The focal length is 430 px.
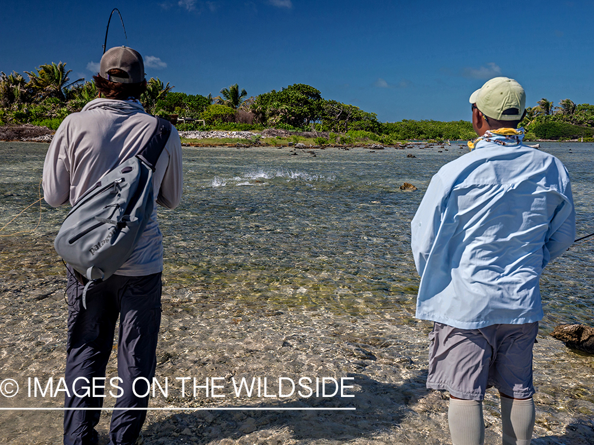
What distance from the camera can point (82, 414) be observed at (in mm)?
2188

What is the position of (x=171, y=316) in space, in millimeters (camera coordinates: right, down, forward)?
(-1274, 959, 4352)

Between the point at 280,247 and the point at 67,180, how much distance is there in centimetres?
530

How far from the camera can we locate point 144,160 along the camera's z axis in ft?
6.38

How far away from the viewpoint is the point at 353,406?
2972 mm

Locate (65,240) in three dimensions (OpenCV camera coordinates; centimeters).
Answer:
(-99, 8, 182)

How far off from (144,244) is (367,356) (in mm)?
2403

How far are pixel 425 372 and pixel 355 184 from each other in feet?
44.0

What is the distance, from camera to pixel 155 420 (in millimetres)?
2690

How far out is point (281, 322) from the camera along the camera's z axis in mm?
4345

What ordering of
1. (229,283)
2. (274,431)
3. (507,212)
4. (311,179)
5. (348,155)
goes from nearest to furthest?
(507,212) < (274,431) < (229,283) < (311,179) < (348,155)

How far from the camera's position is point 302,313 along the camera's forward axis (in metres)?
4.61

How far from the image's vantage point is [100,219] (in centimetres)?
181

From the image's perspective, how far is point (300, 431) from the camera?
8.75 ft

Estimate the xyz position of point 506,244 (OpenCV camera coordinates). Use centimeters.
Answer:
(92, 10, 191)

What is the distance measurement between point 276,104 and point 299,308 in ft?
211

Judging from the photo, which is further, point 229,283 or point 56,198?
point 229,283

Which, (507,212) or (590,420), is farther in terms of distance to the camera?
(590,420)

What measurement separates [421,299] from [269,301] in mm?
3101

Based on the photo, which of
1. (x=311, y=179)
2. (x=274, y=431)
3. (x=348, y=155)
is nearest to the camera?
(x=274, y=431)

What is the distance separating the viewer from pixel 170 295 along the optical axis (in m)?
4.94

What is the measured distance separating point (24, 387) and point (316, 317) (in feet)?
8.64

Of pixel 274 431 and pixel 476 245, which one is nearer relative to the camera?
pixel 476 245
